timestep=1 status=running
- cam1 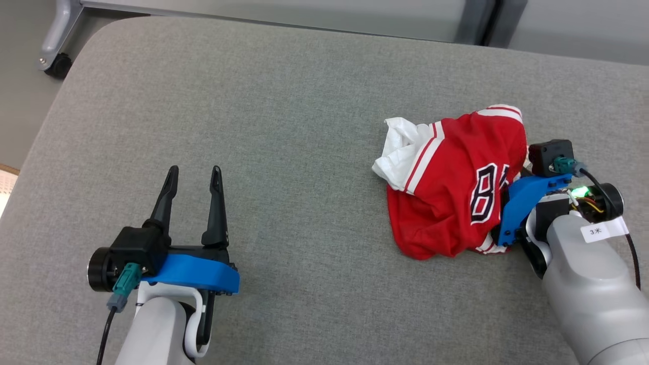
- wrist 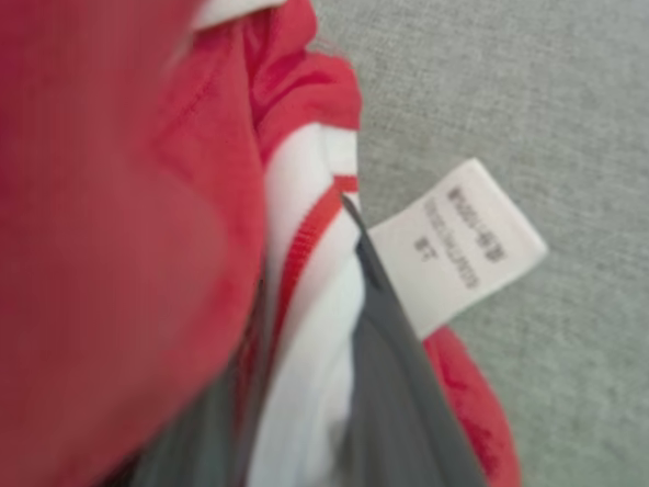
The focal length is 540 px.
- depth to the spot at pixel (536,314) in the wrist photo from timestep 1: 9.8cm
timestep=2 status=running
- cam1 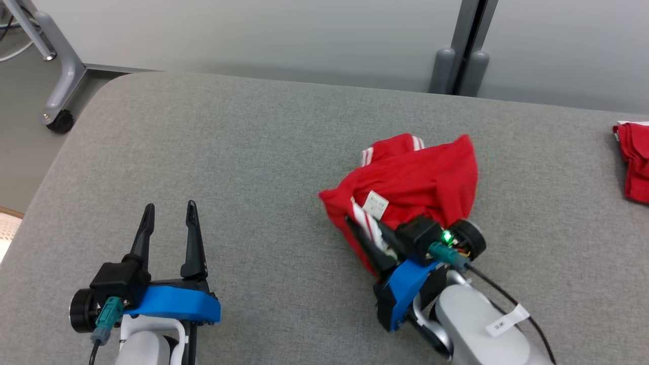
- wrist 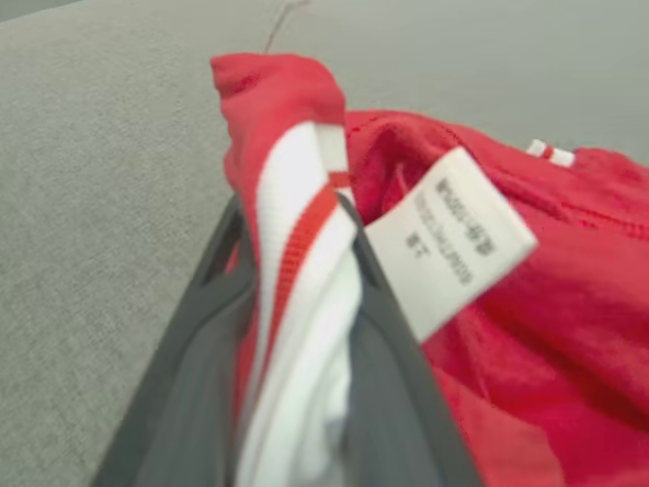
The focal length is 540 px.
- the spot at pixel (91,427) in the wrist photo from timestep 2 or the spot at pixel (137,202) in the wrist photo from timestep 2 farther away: the spot at pixel (137,202) in the wrist photo from timestep 2
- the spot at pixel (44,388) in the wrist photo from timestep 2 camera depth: 18.6cm
